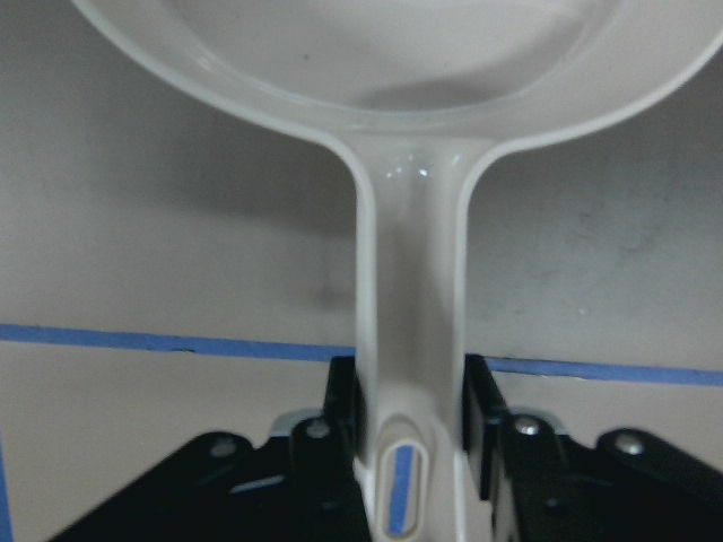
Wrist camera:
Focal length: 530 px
If you measured from the camera, would pixel column 458, row 90 or pixel column 34, row 274 be closer? pixel column 458, row 90
How much further from the camera does pixel column 308, row 316 appear to be than pixel column 415, row 226 (cm)? 12.9 centimetres
What's the distance to pixel column 568, row 52 from the camera position (cm)? 20.0 centimetres
From the camera, how far is pixel column 3, row 173 (cm)? 26.8 centimetres
Where along the depth axis is pixel column 79, row 211, counting from the camera (cm)? 27.4 centimetres
